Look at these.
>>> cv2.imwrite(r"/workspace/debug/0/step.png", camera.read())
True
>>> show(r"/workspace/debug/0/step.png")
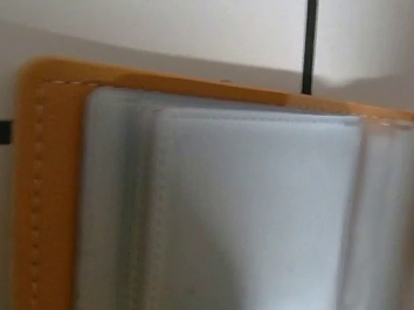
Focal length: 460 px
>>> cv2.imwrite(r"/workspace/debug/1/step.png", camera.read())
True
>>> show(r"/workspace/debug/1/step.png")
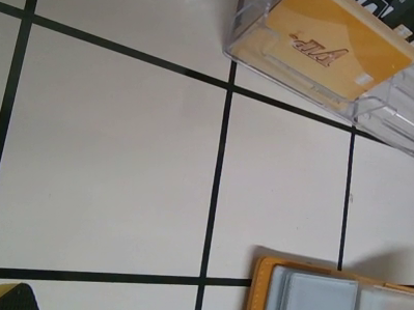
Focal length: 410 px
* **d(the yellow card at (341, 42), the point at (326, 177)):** 8.5 cm
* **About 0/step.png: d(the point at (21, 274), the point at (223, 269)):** 3.7 cm
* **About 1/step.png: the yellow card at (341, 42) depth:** 20.5 cm
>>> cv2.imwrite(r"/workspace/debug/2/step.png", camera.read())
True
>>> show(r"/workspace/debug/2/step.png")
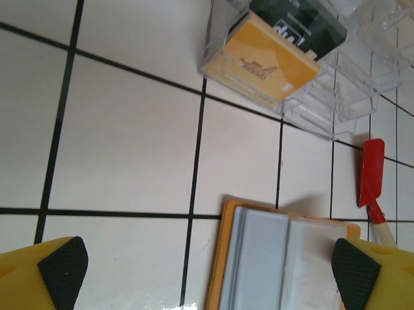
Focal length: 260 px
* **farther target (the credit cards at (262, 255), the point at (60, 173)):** the credit cards at (262, 255)
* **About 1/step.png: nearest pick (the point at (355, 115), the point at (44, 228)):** the point at (44, 228)
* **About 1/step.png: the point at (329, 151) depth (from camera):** 25.3 cm
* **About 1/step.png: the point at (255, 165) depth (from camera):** 22.2 cm
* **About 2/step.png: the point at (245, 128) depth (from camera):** 23.8 cm
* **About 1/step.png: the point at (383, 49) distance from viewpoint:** 20.8 cm
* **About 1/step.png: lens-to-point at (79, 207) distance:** 17.4 cm
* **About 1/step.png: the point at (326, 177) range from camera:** 25.0 cm
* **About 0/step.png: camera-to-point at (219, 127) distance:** 8.6 cm
